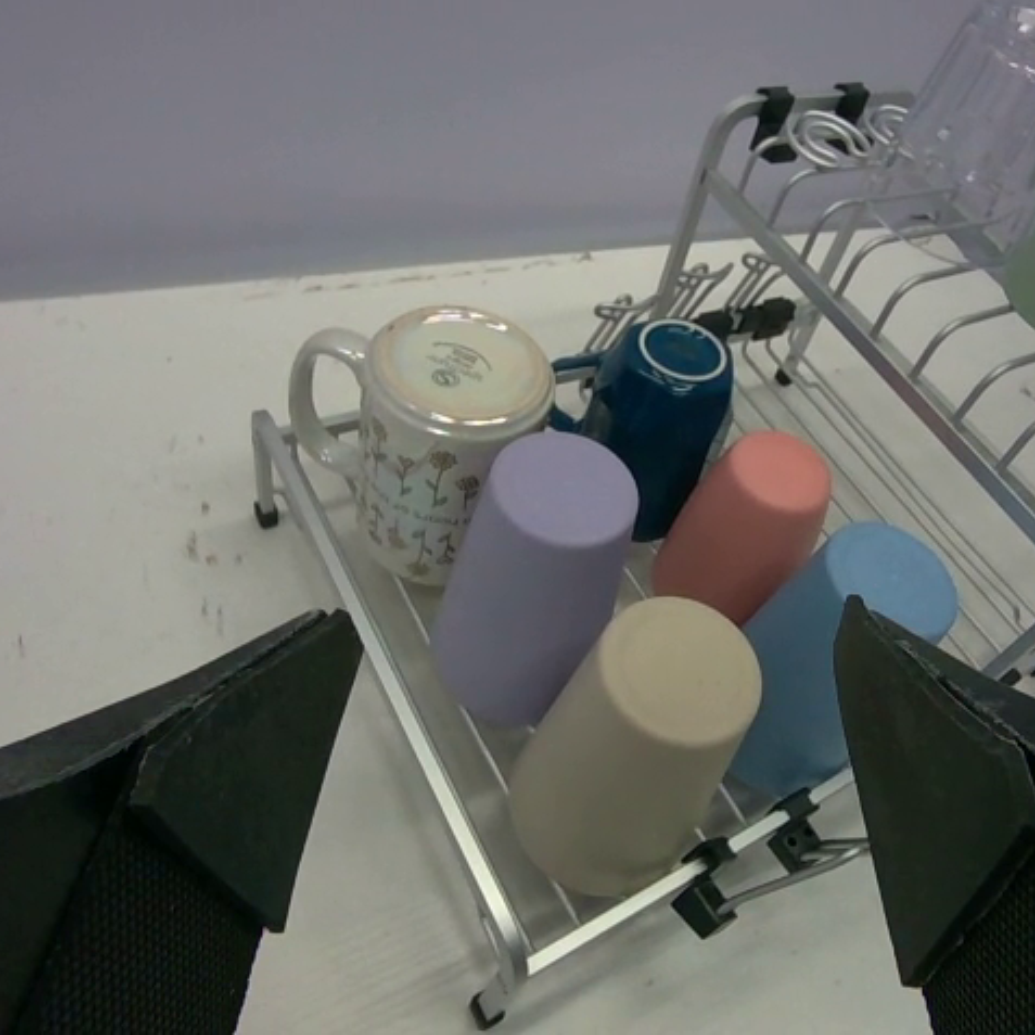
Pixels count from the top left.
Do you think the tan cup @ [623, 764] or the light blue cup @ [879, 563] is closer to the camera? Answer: The tan cup.
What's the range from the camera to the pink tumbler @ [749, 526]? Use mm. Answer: 400 mm.
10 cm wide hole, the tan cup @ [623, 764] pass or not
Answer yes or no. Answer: Yes.
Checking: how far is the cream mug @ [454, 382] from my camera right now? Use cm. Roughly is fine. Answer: 37 cm.
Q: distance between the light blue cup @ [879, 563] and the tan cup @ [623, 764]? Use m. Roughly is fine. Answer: 0.14 m.
